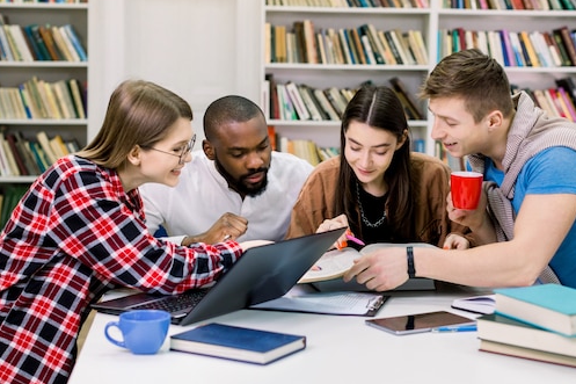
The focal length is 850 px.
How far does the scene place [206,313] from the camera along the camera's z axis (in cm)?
174

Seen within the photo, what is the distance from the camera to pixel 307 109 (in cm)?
520

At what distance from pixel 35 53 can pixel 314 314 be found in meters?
3.78

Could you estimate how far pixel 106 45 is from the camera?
5158 mm

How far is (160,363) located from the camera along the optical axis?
148cm

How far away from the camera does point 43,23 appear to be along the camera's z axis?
5.28 m

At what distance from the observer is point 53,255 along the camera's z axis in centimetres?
189

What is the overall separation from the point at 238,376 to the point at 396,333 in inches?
15.3

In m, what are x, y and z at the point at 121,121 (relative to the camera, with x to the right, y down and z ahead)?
(-0.39, -0.17, 2.02)

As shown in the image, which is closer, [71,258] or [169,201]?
[71,258]

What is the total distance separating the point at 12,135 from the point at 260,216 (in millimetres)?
2792

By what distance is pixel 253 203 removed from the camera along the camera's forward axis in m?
2.93

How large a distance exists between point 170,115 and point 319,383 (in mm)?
895

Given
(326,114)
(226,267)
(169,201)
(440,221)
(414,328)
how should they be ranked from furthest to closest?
(326,114)
(169,201)
(440,221)
(226,267)
(414,328)

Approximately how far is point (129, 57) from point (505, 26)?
2.40 m

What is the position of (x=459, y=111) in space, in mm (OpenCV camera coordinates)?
(405, -189, 1995)

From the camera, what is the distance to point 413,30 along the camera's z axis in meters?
5.30

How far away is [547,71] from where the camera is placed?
517 centimetres

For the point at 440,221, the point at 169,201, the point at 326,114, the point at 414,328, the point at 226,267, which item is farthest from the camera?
the point at 326,114

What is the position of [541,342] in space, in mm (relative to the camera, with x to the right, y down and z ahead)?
(432, 257, 1438)

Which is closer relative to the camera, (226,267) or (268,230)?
(226,267)

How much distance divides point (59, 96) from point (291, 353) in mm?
3959
